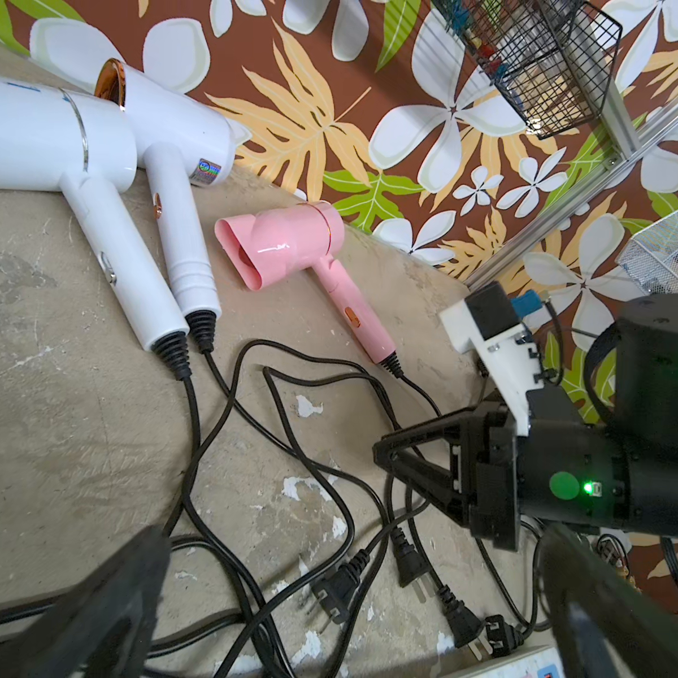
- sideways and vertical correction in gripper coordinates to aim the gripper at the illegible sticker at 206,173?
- left 0.155 meters and up 0.049 meters
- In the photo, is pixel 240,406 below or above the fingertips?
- above
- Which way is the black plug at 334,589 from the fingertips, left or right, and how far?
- left 0.016 meters
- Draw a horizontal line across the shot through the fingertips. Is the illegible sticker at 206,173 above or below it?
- above
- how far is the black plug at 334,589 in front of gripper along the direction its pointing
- about 0.092 meters
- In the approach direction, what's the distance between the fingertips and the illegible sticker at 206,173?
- about 0.352 meters
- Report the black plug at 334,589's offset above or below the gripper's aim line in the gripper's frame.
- down 0.170 meters
